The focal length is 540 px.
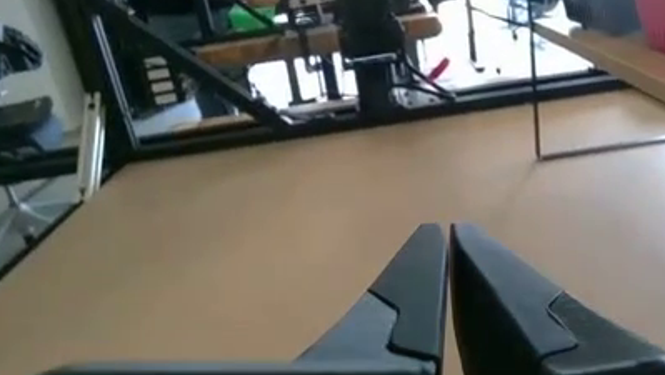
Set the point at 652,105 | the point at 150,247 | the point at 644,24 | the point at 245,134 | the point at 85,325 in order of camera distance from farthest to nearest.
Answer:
1. the point at 245,134
2. the point at 652,105
3. the point at 150,247
4. the point at 85,325
5. the point at 644,24

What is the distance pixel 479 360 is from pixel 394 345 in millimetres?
28

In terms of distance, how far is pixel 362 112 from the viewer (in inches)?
28.70

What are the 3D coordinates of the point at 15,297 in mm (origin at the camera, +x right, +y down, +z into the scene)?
(-264, 92, 500)

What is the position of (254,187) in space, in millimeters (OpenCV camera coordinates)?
(-84, 0, 621)

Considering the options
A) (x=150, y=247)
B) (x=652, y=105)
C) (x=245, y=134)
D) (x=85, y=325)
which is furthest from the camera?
(x=245, y=134)

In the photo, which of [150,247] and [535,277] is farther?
[150,247]

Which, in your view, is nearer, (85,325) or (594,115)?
(85,325)

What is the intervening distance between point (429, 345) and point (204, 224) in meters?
0.518

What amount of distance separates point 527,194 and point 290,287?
0.228 m

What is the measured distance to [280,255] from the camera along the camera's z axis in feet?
1.562

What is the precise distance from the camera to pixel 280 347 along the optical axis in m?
0.367

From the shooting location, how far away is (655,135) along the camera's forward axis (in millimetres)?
540

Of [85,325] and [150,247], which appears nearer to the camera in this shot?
[85,325]

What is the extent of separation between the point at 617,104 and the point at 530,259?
361 mm

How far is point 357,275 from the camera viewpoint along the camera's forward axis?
0.423 metres

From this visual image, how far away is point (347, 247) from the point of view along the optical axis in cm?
46.5

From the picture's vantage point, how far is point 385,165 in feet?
1.983

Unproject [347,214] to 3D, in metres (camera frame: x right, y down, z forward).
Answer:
(0.016, 0.025, 0.519)

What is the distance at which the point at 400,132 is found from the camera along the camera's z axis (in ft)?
2.263

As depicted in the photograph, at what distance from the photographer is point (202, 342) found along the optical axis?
0.389 meters

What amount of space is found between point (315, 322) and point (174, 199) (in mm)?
310
